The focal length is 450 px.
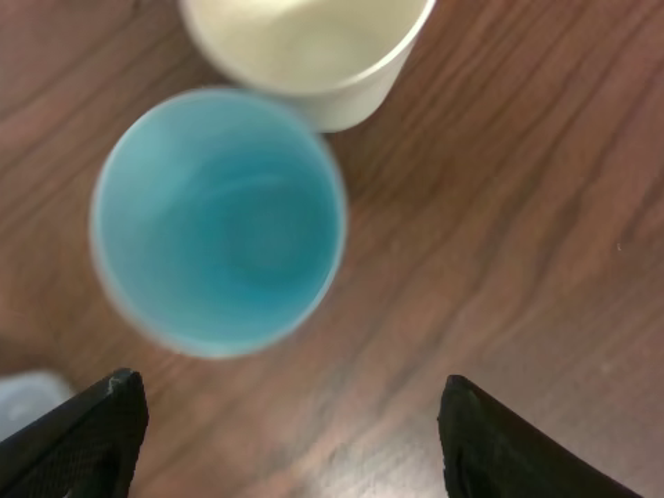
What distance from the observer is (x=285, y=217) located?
208 millimetres

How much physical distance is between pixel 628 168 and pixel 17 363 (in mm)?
305

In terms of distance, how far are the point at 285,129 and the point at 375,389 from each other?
127 millimetres

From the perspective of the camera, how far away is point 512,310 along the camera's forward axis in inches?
7.97

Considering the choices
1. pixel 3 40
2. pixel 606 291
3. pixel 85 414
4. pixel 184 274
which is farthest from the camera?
pixel 3 40

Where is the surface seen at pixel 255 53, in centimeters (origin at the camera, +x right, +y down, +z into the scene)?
(-3.6, -9.1, 20.5)

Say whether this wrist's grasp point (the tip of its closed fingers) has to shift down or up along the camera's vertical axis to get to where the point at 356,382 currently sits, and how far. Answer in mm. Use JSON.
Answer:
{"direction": "down", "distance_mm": 26}

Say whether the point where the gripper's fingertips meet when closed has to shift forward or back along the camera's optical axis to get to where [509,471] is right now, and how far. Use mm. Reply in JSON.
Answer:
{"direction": "back", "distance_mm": 19}

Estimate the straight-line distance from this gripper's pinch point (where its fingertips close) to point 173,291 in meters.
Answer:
0.072

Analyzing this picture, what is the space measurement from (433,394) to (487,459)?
4.97 inches

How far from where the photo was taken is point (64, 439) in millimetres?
70

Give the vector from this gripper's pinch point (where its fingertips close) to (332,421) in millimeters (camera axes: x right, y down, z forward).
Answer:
(10, 45, 113)

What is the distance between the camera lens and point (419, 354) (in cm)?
20.5

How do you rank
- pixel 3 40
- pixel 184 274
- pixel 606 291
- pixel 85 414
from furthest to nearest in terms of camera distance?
pixel 3 40
pixel 606 291
pixel 184 274
pixel 85 414

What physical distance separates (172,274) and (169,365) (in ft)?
0.260

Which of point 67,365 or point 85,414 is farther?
point 67,365

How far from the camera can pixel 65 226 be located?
219mm

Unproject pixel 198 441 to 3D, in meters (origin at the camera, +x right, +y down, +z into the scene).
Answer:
(-0.065, 0.094, 0.212)

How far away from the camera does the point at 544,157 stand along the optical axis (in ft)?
0.665

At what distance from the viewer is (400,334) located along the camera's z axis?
0.206m

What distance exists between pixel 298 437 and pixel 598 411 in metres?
0.129

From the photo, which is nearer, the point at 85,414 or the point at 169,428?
the point at 85,414

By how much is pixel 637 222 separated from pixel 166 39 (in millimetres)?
231

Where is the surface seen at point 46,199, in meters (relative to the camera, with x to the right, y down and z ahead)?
(-0.150, -0.026, 0.221)

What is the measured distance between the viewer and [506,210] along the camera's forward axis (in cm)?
20.3

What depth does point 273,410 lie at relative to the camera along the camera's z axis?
209mm

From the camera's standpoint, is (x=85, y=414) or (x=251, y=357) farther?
(x=251, y=357)
